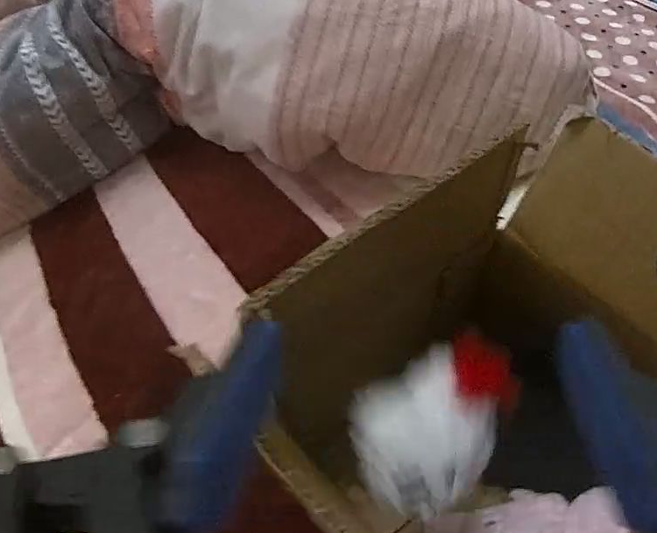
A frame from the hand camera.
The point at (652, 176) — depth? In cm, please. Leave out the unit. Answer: 19.4
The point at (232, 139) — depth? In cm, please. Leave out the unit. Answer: 43.2
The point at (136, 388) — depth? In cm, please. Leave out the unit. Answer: 34.0
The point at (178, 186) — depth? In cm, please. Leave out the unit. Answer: 45.6
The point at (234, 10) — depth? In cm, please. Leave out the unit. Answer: 34.3
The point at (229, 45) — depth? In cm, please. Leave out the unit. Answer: 35.1
